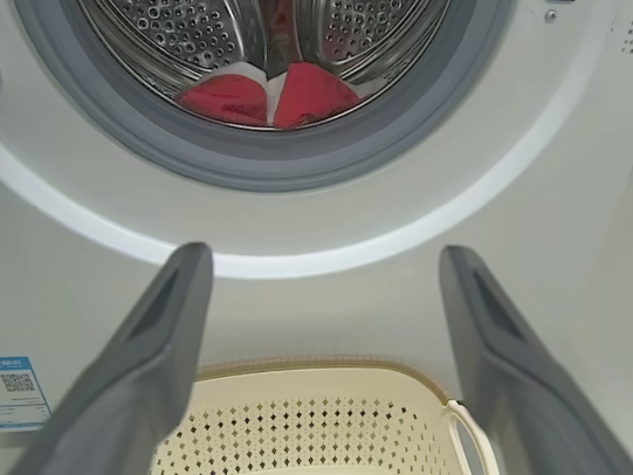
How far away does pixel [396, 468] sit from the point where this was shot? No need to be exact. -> About 54 cm
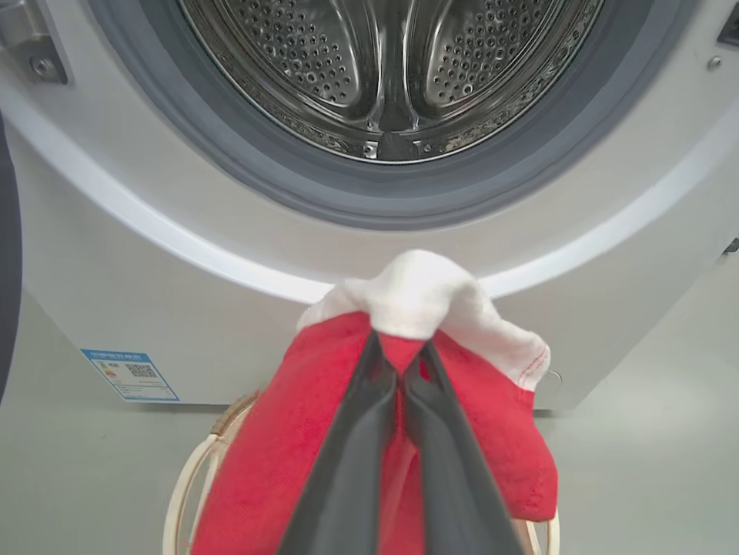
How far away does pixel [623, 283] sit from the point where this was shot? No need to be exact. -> About 29 cm
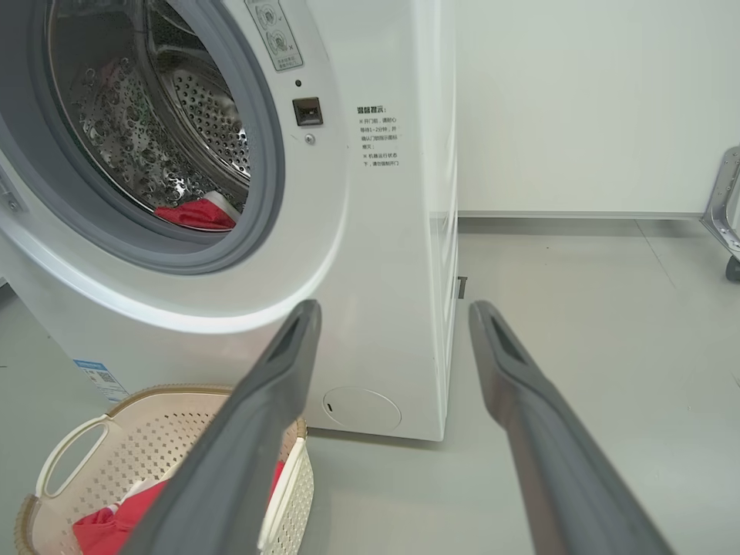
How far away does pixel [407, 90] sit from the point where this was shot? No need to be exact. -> About 27 cm
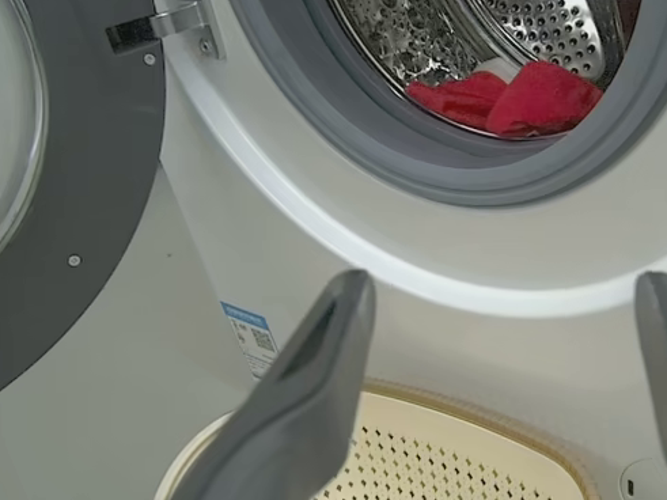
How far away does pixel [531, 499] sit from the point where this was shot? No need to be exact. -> About 46 cm
